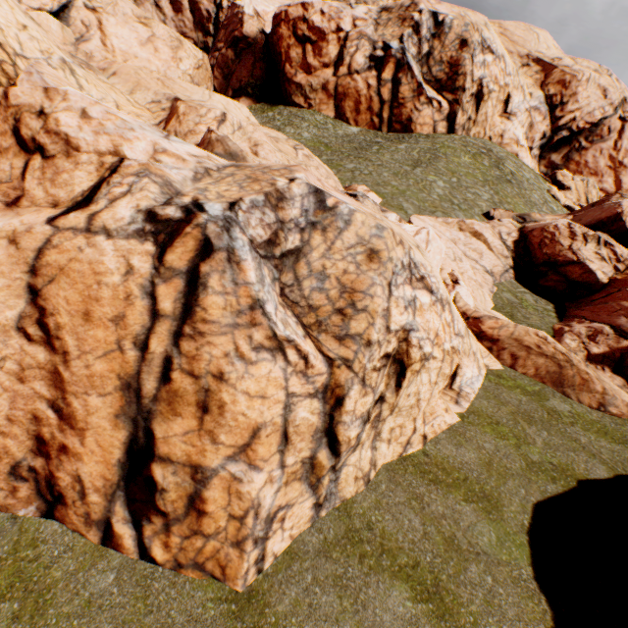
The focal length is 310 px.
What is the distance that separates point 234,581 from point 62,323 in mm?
6825

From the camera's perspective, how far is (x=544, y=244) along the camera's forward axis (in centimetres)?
2161

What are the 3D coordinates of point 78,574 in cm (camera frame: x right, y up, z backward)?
(-509, -562, -677)

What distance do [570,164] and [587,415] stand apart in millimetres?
62094

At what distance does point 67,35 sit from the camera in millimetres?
27562

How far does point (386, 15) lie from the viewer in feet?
129

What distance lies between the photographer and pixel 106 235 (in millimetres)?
6992

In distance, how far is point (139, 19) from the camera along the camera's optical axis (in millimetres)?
29719

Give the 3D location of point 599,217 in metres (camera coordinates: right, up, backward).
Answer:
(19.73, 6.69, -21.73)

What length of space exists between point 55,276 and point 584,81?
236ft

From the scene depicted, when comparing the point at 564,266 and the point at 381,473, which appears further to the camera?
the point at 564,266

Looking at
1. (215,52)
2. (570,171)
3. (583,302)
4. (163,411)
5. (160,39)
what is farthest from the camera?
(570,171)

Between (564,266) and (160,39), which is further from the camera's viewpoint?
(160,39)

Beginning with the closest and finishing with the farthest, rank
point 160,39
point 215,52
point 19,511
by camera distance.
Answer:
point 19,511
point 160,39
point 215,52

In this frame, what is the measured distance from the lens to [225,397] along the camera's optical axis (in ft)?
22.4

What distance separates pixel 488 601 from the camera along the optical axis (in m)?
7.09

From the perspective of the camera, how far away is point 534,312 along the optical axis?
62.7ft

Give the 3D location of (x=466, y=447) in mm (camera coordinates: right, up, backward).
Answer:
(5045, -4429, -10383)

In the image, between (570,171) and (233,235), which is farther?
(570,171)

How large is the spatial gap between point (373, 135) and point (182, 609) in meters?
45.2

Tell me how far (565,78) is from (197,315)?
68.9m

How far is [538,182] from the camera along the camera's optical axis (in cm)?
4178

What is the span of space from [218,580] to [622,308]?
21.9 m
